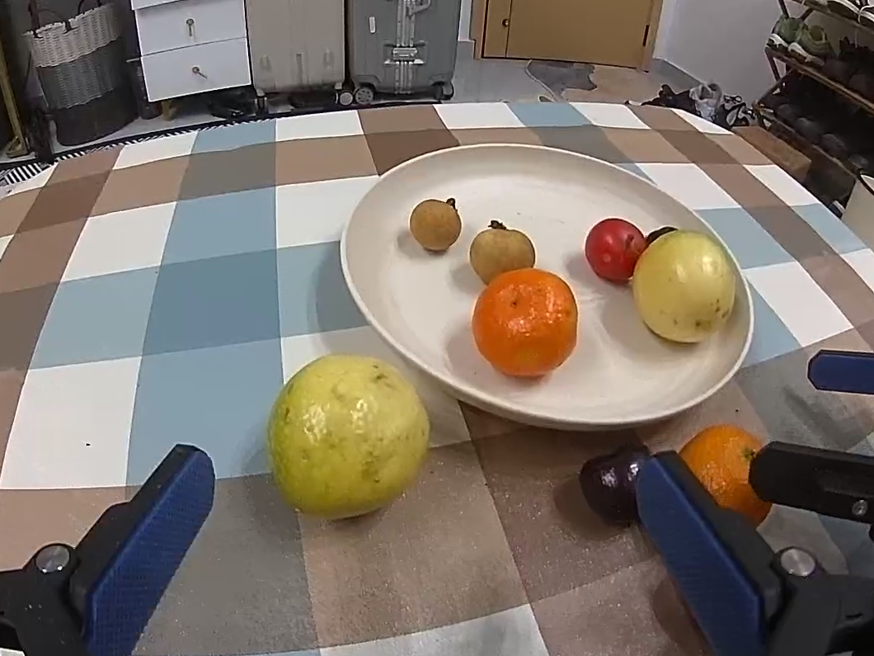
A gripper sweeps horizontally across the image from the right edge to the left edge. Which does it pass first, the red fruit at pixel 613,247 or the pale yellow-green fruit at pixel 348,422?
The red fruit.
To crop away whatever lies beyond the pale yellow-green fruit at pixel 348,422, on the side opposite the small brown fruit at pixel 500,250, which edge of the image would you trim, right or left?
Left.
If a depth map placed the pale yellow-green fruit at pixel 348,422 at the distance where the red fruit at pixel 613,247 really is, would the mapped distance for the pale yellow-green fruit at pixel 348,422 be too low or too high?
Too high.
